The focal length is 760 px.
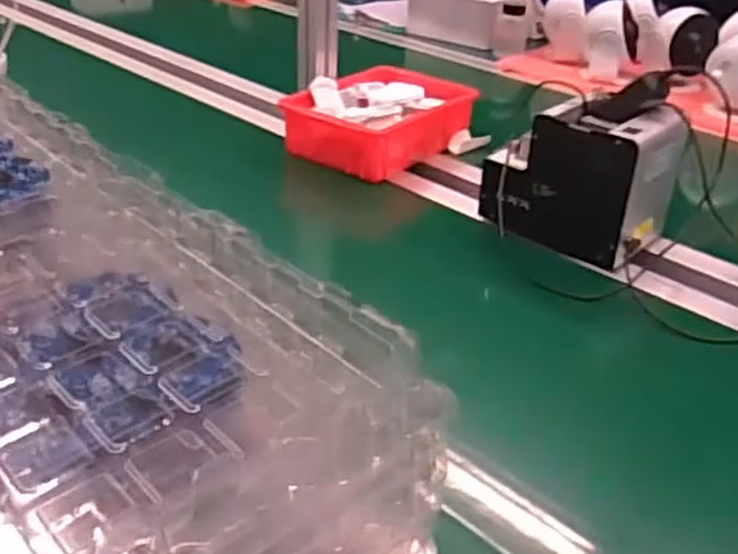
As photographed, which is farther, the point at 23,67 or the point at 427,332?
the point at 23,67

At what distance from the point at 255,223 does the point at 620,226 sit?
2.162 ft

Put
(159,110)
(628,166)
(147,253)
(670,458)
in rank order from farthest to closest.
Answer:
(159,110)
(670,458)
(628,166)
(147,253)

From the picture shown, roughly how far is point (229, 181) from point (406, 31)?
0.675 m

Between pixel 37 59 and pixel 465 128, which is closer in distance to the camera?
pixel 465 128

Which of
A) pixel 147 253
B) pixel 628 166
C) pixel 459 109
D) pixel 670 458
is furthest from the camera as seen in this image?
pixel 459 109

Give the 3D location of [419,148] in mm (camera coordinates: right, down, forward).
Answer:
(69, -175, 1030)

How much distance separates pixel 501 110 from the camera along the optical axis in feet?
4.980

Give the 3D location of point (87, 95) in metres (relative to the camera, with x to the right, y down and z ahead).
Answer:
(-0.476, -0.307, 1.284)

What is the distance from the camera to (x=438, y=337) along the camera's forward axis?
3.557ft

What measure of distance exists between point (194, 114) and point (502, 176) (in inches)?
24.48

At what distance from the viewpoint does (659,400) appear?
0.903 metres

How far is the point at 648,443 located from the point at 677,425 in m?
0.047

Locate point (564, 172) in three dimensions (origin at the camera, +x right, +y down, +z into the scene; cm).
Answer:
(20.5, -10.9, 79.4)

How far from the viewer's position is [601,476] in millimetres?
984

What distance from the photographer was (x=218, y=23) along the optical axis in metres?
2.243

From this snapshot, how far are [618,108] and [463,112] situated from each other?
31.5 centimetres

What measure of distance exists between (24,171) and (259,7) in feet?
5.426

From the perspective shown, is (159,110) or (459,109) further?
(159,110)

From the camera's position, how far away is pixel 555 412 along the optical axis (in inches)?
38.94

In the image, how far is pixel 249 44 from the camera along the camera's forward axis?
220.7cm

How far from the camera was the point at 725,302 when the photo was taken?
2.506 ft

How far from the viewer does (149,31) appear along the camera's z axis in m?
2.590
